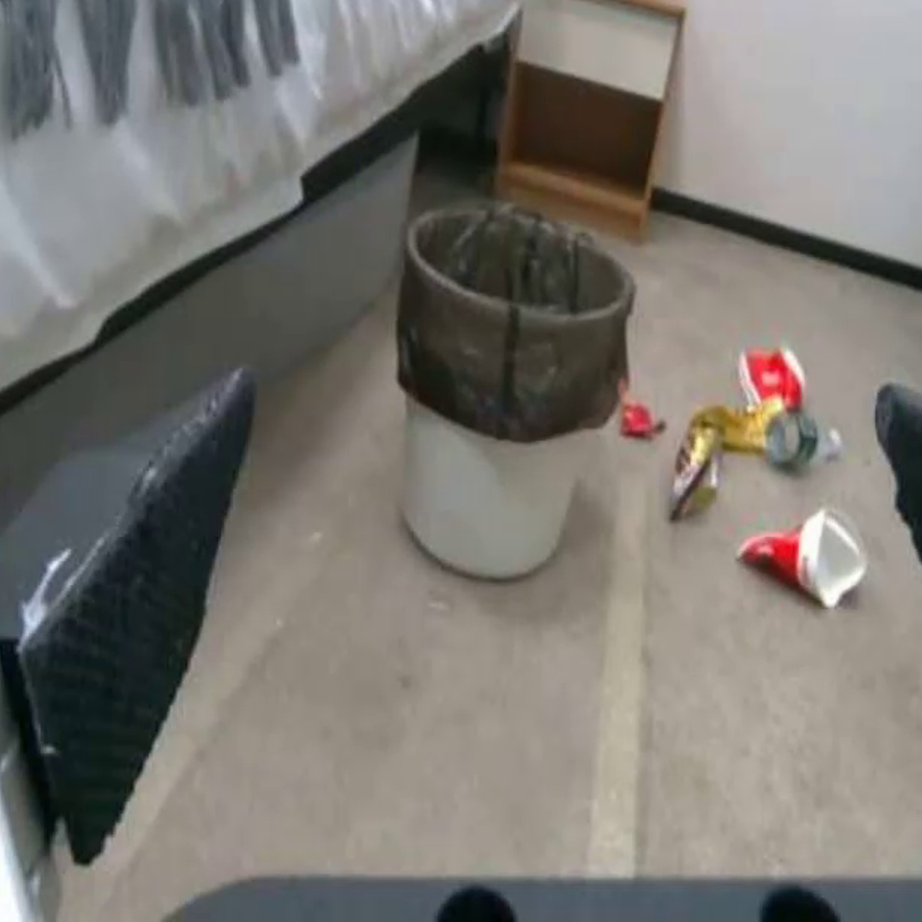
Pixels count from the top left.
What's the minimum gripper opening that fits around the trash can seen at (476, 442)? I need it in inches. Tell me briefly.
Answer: Edge to edge, the trash can seen at (476, 442) spans 9.1 in.
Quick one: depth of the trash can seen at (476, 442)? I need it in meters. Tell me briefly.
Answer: Measured from the camera, the trash can seen at (476, 442) is 0.750 m away.
